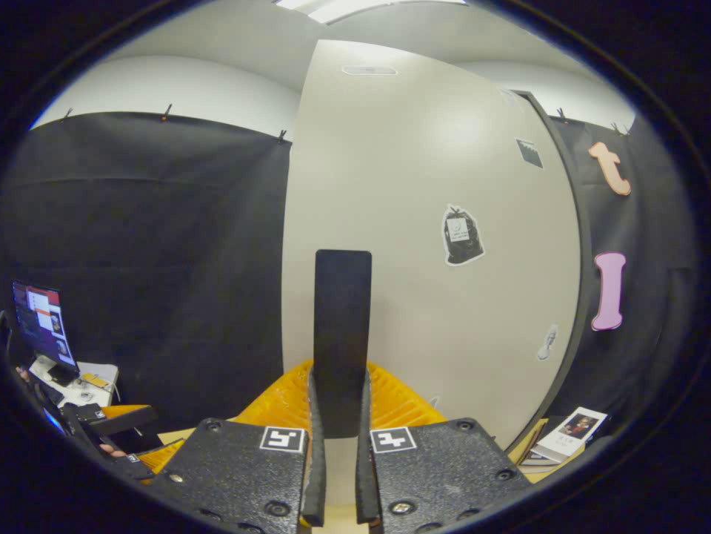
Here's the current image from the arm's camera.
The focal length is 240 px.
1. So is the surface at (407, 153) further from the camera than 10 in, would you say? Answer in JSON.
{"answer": false}
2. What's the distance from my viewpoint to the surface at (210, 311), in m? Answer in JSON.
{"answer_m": 0.490}
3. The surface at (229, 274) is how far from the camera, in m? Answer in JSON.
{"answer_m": 0.538}
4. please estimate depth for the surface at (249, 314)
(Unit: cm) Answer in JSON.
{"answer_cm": 56.4}
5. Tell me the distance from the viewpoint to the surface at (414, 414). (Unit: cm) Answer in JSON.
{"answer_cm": 7.8}
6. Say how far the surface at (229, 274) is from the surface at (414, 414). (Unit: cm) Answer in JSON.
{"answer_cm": 57.6}
